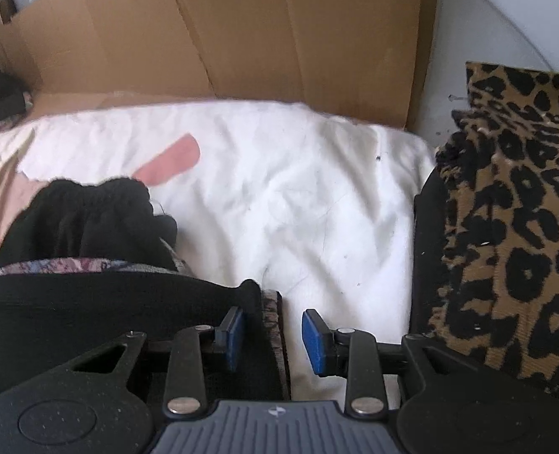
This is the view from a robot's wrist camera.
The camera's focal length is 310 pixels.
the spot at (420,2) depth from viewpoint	17 centimetres.
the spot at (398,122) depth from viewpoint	27 centimetres.
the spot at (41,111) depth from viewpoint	45 centimetres.
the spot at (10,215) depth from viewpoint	24 centimetres.
